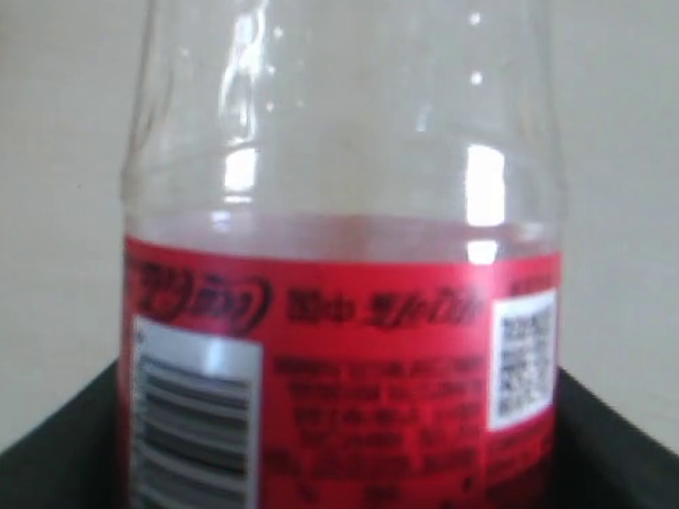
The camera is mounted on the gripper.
[request] How do the spot at (335, 379) and the spot at (53, 299) compare, which is closer to the camera?
[reply] spot at (335, 379)
[request] How do the spot at (355, 490) and the spot at (27, 244) compare, which is closer to the camera?
[reply] spot at (355, 490)
[request] How do the spot at (647, 307) and the spot at (507, 368) compare, which is closer to the camera?
[reply] spot at (507, 368)
[request] how far away is the spot at (557, 85) from the camera in this shot
(Unit: centimeters)
[reply] 36.7
[request] Estimate the distance that separates the spot at (53, 299) and the spot at (355, 490). (Unit: centimeters)
[reply] 31.2
